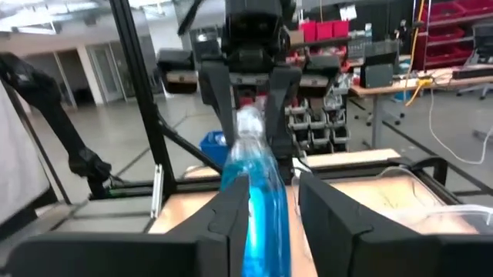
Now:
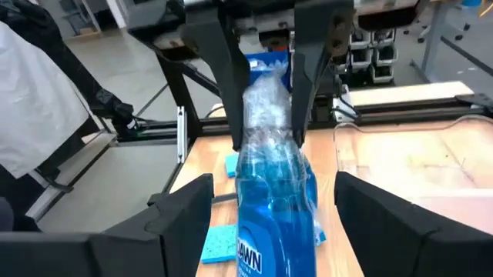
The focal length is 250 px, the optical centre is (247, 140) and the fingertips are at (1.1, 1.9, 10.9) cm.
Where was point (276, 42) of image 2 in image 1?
[247, 93]
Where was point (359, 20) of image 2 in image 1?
[299, 88]
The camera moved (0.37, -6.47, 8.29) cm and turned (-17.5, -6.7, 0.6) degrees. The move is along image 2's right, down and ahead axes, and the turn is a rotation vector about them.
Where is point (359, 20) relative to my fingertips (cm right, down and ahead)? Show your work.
Match in image 1: (299, 88)
Lens distortion: small
Without the rotation = (299, 88) rotated by (17.5, 6.7, -0.6) degrees = (338, -5)
Parallax in y = -5 - 20 = -25 px
Pixels from centre = -5 - 140 = -145 px
Depth = (focal length * move down - pixels from centre * move ahead) / parallax = (250 * (-6.47) - (-145) * 8.29) / (-25) = (-1617.5 - (-1202.05)) / (-25) = -415.45 / (-25) = 16.6 cm
Right of the camera ≈ 7.5 cm
Down from the camera ≈ -8.1 cm
Offset = (right, down, depth) - fingertips = (7.5, -8.1, 16.6) - (1.1, 1.9, 10.9) = (6.4, -10.0, 5.7) cm
Between the fingers? no
